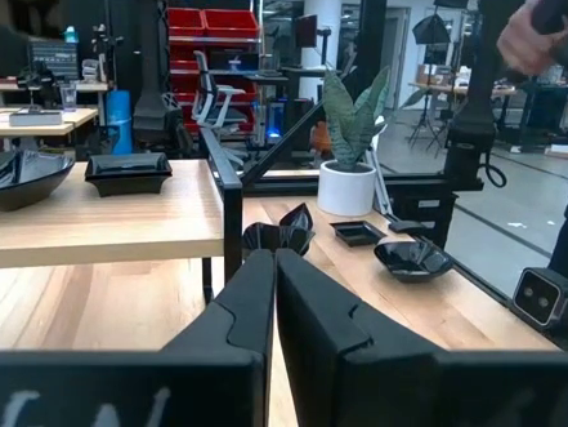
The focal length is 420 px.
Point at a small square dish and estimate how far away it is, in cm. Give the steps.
Position in the image: (358, 234)
Opposite edges: (336, 235), (380, 231)
Span in the image = √((380 − 336)² + (235 − 231)²) = 44 px
Real span ≈ 6.7 cm
Depth = focal length × real span ÷ span in the image = 420 × 6.7 ÷ 44 = 64.0 cm
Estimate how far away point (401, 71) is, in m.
4.039
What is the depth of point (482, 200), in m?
3.142
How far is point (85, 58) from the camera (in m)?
3.776
